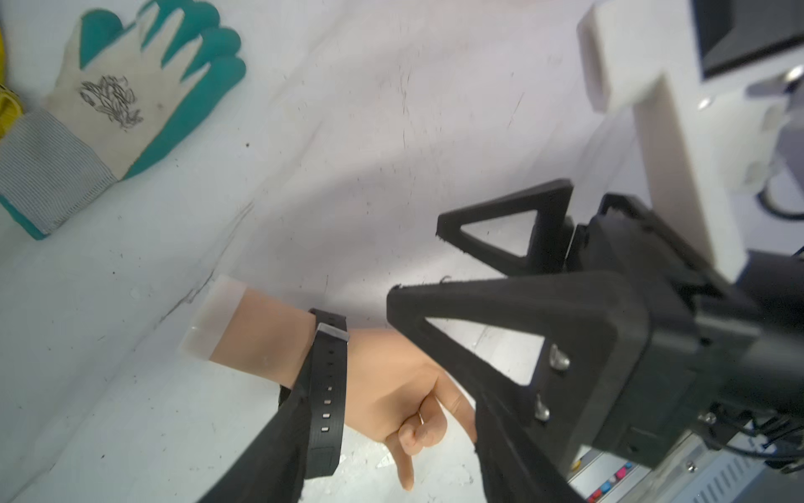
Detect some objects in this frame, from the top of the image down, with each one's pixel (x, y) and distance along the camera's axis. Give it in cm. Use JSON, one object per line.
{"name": "teal and white glove", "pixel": [122, 99], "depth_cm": 23.5}
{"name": "black wristwatch", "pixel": [325, 365], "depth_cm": 17.6}
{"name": "mannequin hand", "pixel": [395, 391], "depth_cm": 21.4}

